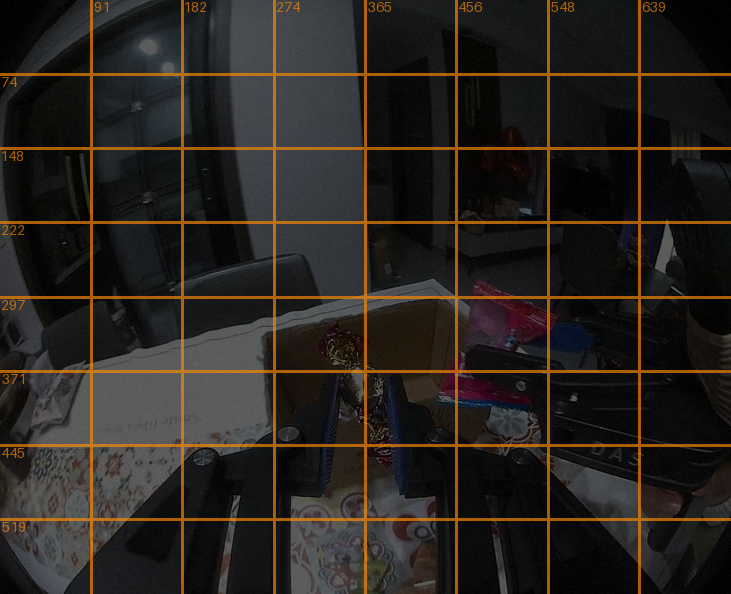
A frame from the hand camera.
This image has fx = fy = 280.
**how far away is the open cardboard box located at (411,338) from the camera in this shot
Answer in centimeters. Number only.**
38

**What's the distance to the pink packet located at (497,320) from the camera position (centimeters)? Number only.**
15

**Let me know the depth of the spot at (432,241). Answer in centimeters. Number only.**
283

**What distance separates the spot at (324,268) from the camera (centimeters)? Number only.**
145

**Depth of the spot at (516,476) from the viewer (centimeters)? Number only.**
6

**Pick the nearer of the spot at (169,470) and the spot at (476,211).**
spot at (169,470)

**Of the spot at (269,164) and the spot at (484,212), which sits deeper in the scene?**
spot at (484,212)

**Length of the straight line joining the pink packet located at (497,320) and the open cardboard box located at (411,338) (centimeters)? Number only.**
24

